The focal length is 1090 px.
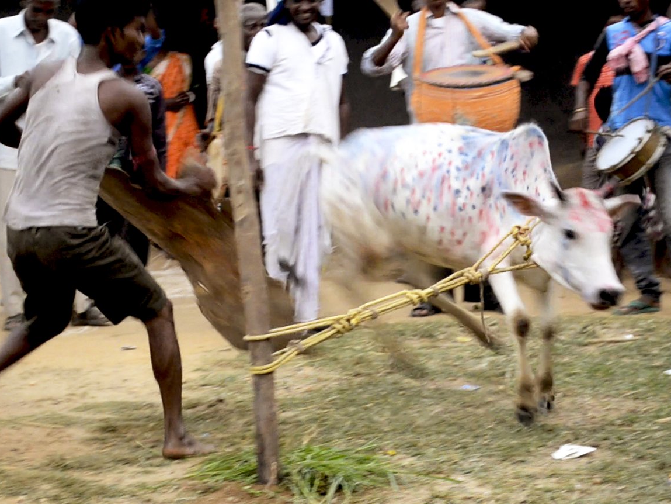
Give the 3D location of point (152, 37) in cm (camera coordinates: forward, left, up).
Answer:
(763, 128, 149)

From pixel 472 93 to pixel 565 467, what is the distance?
7.35 ft

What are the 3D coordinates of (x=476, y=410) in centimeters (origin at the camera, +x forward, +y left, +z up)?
(491, -64, -71)

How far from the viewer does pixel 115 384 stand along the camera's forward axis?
18.7ft

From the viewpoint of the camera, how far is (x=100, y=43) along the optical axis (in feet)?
13.1

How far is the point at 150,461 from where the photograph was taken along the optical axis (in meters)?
4.31

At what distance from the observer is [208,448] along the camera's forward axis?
4.38 meters

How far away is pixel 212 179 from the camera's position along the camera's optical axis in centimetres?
432

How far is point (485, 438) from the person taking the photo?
4.48m

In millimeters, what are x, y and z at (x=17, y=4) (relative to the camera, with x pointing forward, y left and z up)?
(10245, 2979, 2319)

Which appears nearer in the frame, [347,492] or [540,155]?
[347,492]

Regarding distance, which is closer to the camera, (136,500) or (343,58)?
(136,500)

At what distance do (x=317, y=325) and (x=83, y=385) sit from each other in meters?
2.10

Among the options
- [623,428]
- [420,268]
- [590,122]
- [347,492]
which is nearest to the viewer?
[347,492]

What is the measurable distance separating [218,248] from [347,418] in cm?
103

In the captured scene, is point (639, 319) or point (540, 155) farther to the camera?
point (639, 319)

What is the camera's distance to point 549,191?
4882 millimetres

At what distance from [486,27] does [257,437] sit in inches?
139

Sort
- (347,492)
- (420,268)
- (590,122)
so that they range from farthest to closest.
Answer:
(590,122)
(420,268)
(347,492)

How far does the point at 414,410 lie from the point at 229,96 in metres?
1.81

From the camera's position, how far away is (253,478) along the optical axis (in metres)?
3.94

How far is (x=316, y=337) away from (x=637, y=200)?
5.26 feet

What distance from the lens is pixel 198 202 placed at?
491 cm
